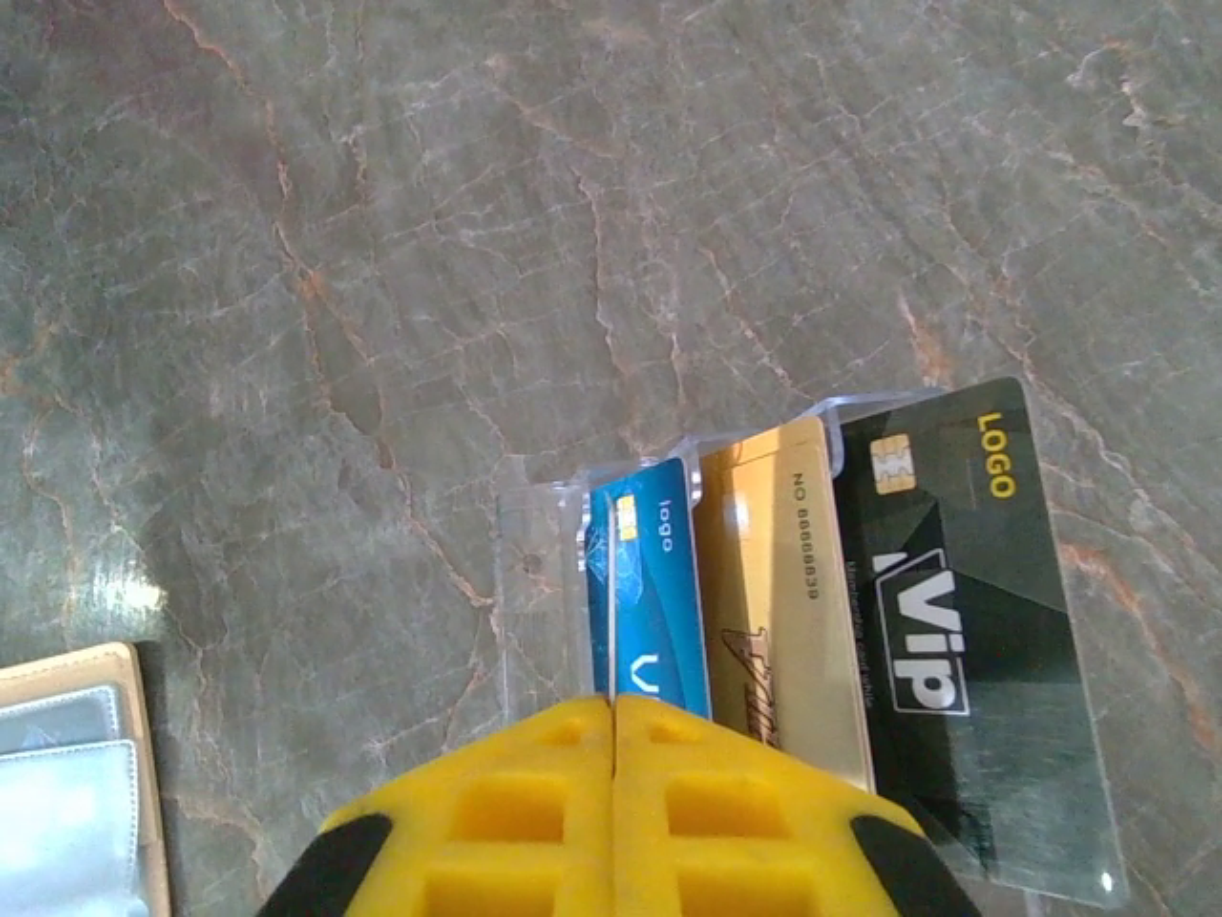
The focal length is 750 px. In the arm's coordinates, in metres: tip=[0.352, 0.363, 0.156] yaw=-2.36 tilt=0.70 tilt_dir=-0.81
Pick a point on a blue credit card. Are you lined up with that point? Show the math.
Blue credit card: at (646, 593)
Going straight down, the gripper lands at: (614, 686)
Error right in the picture: about 0.008 m
Error up in the picture: about 0.022 m
Picture right, in the arm's axes = (cos(yaw), sin(yaw)) = (cos(-2.36), sin(-2.36)) = (-0.710, -0.704)
Picture up, in the arm's axes = (-sin(yaw), cos(yaw)) = (0.704, -0.710)
Move = error right * picture right + error up * picture up = 0.008 * (-0.710, -0.704) + 0.022 * (0.704, -0.710) = (0.010, -0.021) m
Target = tip + move = (0.352, 0.363) + (0.010, -0.021) = (0.362, 0.342) m
Distance to move = sqrt(0.010^2 + (-0.021)^2) = 0.023 m
Lined up (within 0.02 m)? 0.023 >= 0.02, so no
